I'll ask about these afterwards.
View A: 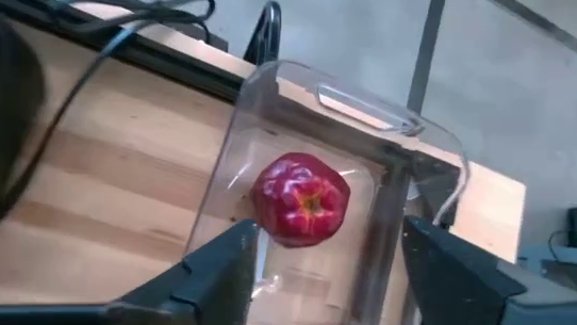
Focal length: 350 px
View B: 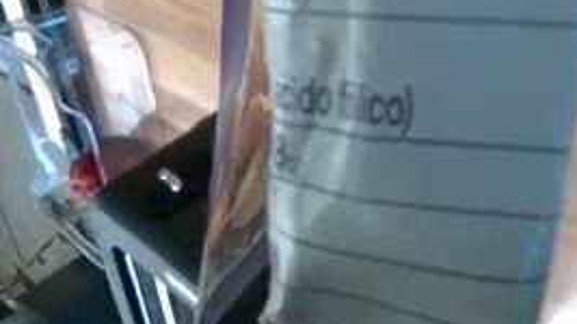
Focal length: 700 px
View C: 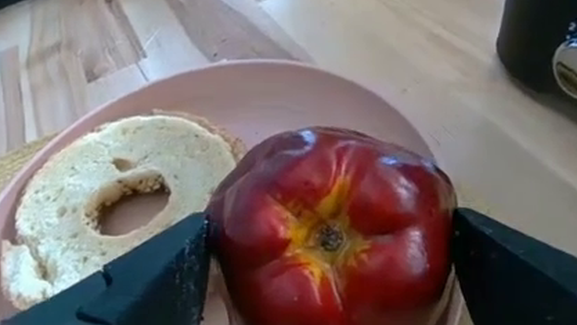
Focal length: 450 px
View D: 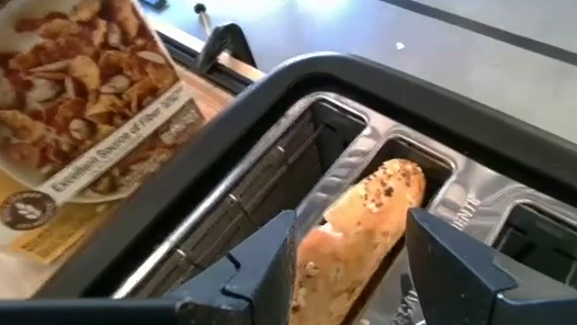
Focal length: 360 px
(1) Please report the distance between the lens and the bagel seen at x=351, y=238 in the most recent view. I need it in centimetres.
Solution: 11.7
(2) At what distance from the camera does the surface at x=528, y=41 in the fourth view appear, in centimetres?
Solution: 147.1
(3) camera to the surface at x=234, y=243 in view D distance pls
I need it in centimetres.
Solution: 17.2
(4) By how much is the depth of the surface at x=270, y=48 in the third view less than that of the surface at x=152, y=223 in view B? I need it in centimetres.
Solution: 15.5
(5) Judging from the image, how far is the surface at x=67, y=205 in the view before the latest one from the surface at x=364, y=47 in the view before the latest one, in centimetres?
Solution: 18.4
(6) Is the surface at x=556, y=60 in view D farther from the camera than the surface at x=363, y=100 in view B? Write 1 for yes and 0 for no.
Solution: 1
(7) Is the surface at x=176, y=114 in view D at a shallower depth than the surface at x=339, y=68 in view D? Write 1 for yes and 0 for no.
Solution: 0
